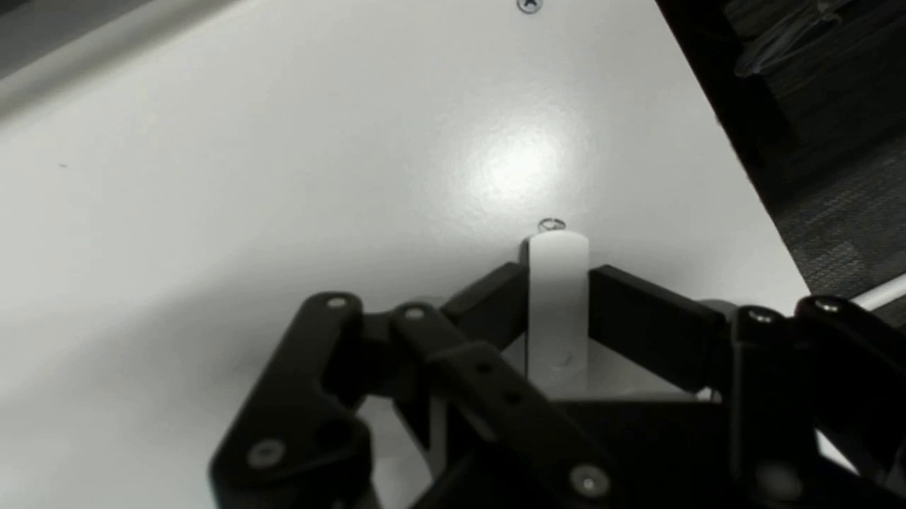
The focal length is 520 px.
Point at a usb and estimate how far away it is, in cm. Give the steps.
Pixel: (557, 332)
Edges: (528, 313), (588, 313)
Size in pixels = 588 - 528 = 60 px
Actual size ~ 1.9 cm
Depth = focal length * actual size / size in pixels = 520 * 1.9 / 60 = 16.5 cm
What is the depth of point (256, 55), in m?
0.184
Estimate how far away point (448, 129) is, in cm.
18.0
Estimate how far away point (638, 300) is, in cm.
14.2
